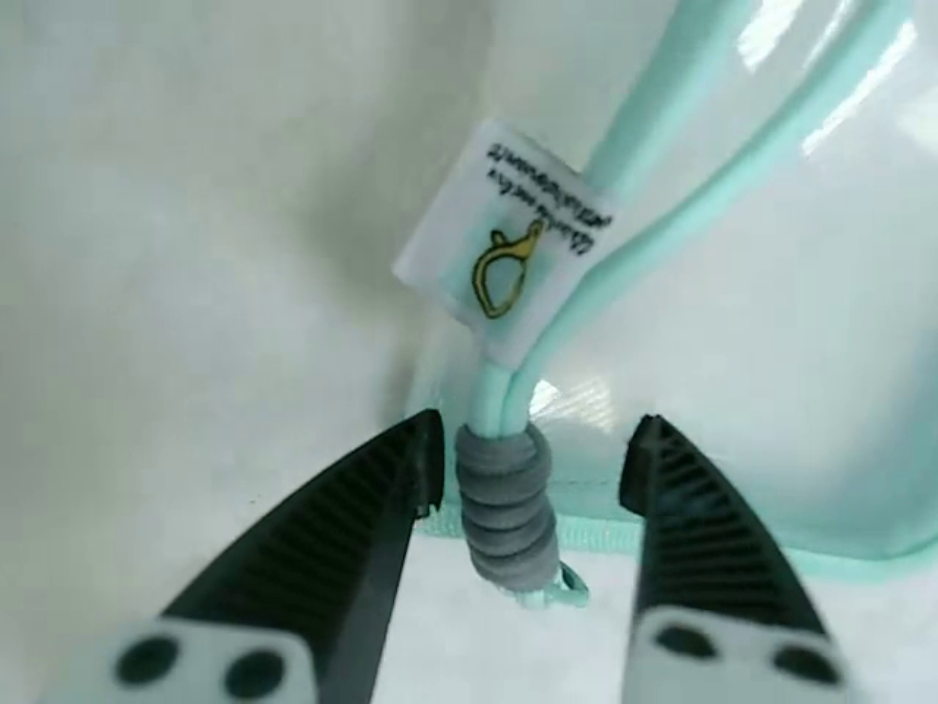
the small white label near (509, 233) span across	2.7 centimeters
